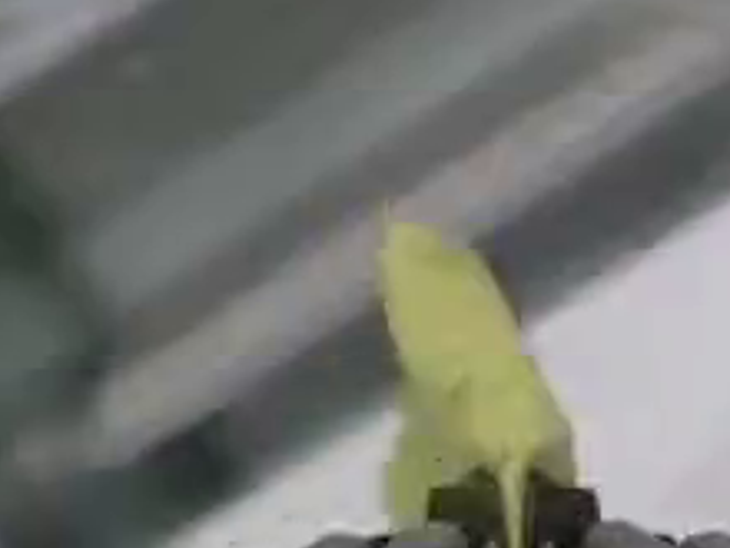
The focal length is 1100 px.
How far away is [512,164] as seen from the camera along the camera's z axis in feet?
3.646

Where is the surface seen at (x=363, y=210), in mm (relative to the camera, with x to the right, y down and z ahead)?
(0, -73, 1266)

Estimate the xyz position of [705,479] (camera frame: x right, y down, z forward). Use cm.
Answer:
(14.3, 8.6, 45.4)

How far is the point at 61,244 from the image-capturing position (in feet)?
4.686

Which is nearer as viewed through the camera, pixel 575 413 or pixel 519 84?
pixel 575 413

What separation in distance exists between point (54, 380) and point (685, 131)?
0.849 m

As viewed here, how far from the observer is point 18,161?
1402 mm

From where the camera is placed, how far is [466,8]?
1394 millimetres

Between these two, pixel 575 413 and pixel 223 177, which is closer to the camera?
pixel 575 413

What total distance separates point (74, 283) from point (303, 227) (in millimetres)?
318

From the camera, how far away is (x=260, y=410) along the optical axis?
4.909 ft

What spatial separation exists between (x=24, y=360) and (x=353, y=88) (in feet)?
1.727

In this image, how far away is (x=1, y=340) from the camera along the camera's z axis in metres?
1.171

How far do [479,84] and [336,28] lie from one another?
0.196 meters

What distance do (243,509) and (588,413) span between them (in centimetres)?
23.4

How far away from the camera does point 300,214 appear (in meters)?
1.375

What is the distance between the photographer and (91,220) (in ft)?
4.694

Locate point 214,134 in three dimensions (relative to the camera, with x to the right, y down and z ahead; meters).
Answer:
(-0.190, -0.179, 1.413)

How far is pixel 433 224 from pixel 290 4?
0.422m

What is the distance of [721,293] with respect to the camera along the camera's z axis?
0.560 meters
